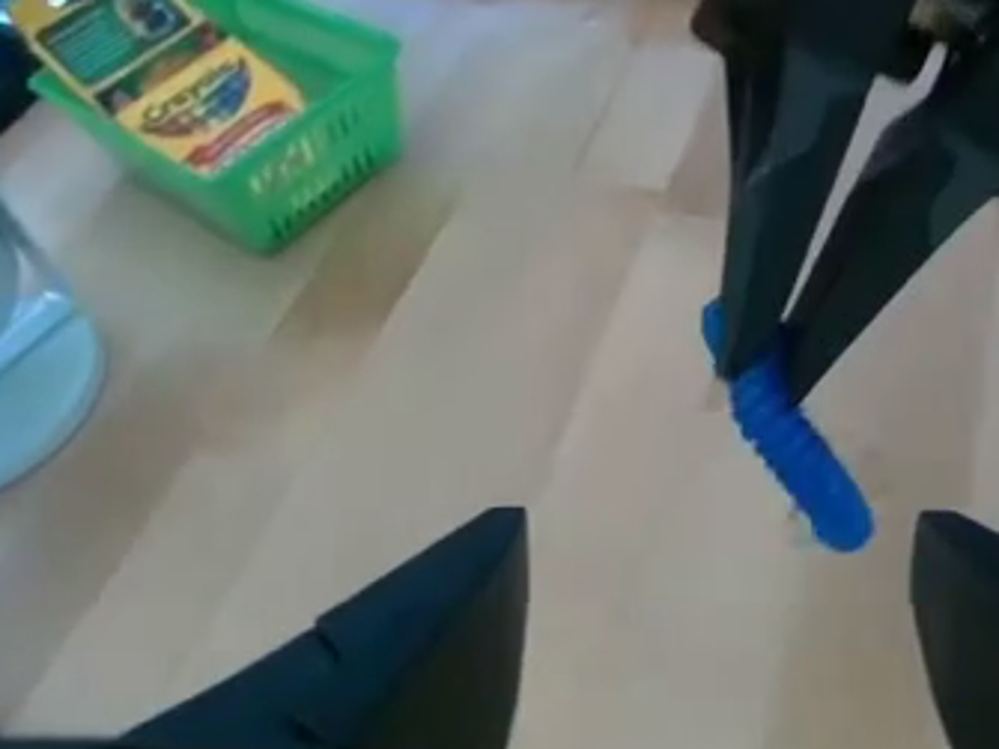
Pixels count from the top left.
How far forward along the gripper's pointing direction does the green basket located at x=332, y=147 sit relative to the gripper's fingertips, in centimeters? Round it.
About 35 cm along the axis.
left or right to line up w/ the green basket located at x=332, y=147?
That's left.
